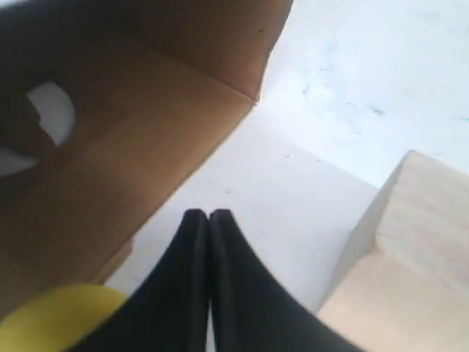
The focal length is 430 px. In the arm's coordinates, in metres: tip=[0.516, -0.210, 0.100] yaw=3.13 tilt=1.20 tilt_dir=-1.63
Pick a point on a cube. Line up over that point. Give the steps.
Cube: pixel (414, 259)
Spot straight below the gripper: (180, 351)
Offset right in the picture: about 0.072 m
Offset up in the picture: about 0.011 m
Picture right, in the arm's axes = (cos(yaw), sin(yaw)) = (cos(3.13), sin(3.13)) = (-1.000, 0.012)
Picture up, in the arm's axes = (-sin(yaw), cos(yaw)) = (-0.012, -1.000)
Move = offset right * picture right + offset up * picture up = 0.072 * (-1.000, 0.012) + 0.011 * (-0.012, -1.000) = (-0.072, -0.010) m
New position = tip + move = (0.516, -0.210) + (-0.072, -0.010) = (0.444, -0.220) m
Length of the move = sqrt((-0.072)^2 + (-0.010)^2) = 0.073 m
Lined up before moving (within 0.02 m)? 0.073 >= 0.02, so no
